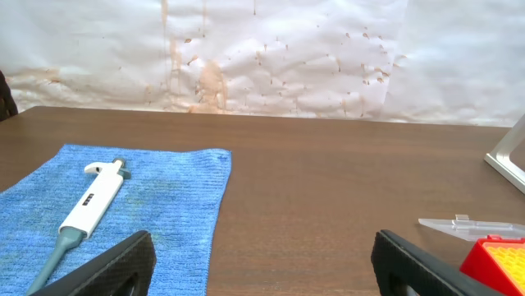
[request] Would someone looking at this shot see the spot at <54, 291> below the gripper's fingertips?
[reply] Yes.
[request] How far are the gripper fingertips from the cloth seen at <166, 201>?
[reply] Around 28.3 centimeters.
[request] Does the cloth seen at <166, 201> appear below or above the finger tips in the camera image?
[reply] Above.
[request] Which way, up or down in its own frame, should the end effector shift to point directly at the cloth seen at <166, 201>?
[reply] Down.
